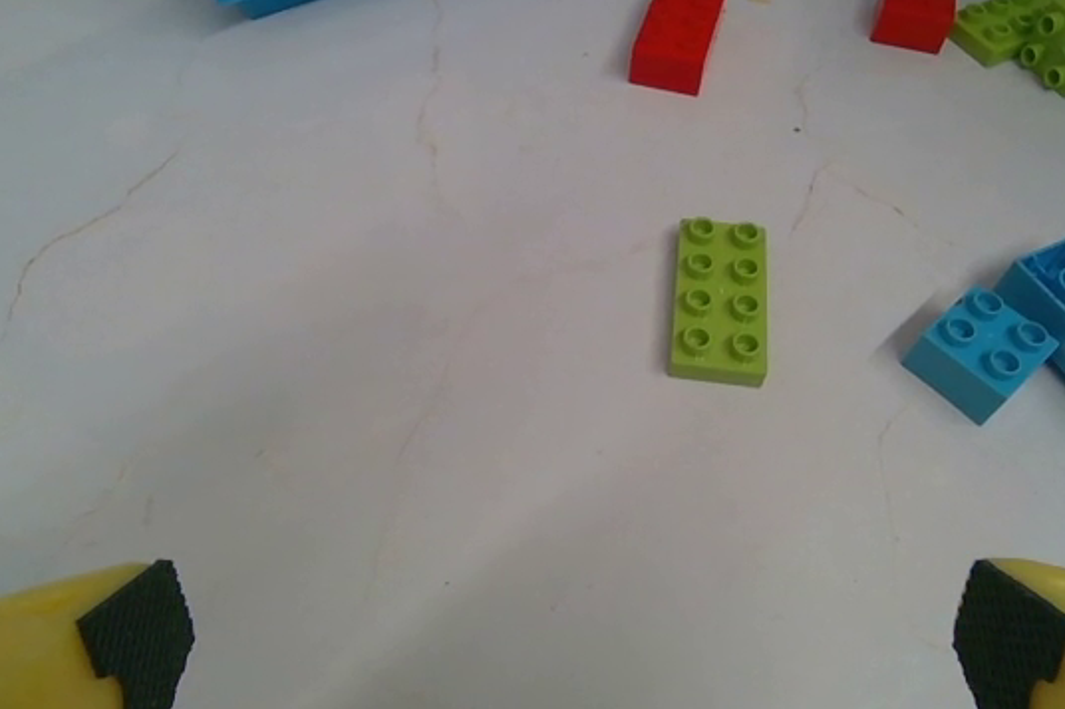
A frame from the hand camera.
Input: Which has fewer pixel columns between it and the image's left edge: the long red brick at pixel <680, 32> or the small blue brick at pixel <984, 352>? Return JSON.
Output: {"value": "the long red brick"}
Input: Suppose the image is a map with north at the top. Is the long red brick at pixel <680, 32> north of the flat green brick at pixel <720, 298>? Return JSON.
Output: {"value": "yes"}
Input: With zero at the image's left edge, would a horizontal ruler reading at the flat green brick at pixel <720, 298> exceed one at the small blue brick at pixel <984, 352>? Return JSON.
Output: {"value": "no"}
